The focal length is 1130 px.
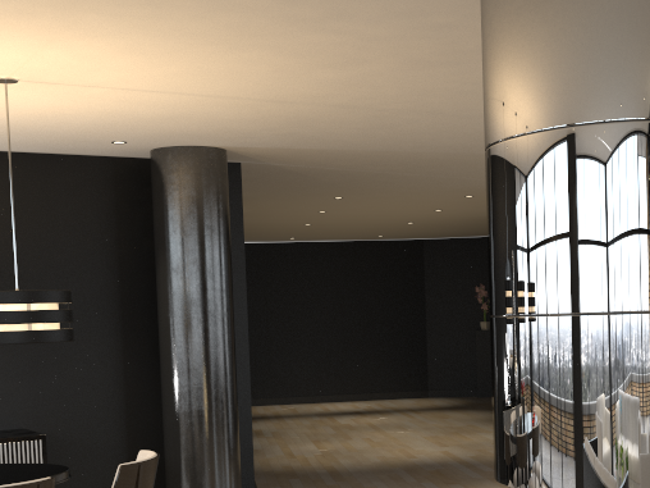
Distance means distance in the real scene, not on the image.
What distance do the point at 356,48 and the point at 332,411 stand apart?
12.4 meters

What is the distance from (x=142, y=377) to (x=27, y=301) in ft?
10.2

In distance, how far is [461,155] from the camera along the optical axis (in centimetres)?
911

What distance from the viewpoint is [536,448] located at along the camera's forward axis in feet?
12.0

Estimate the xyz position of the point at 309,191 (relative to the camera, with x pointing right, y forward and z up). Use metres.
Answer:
(-0.15, 11.47, 0.51)

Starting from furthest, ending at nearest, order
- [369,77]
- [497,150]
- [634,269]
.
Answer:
[369,77], [497,150], [634,269]

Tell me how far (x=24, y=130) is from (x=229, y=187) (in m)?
2.04

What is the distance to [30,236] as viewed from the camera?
836 cm

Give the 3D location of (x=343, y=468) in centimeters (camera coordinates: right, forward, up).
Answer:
(17, 1091, -218)

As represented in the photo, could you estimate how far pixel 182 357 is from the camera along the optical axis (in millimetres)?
8193

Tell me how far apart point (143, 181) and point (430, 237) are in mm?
10825

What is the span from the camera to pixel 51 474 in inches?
221

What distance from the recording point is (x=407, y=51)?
5474 mm

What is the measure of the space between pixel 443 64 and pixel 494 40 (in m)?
1.87

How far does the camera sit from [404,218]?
15061 mm

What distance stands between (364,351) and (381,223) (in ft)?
13.2

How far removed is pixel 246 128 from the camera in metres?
7.59

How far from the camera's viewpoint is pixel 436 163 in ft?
31.3

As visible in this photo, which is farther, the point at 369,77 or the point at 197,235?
the point at 197,235

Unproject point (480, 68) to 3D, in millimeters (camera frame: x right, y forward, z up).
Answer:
(798, 5872, 890)

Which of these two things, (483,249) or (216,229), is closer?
(216,229)

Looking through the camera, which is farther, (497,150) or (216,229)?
(216,229)

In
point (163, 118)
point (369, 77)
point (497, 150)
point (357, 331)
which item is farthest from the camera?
point (357, 331)
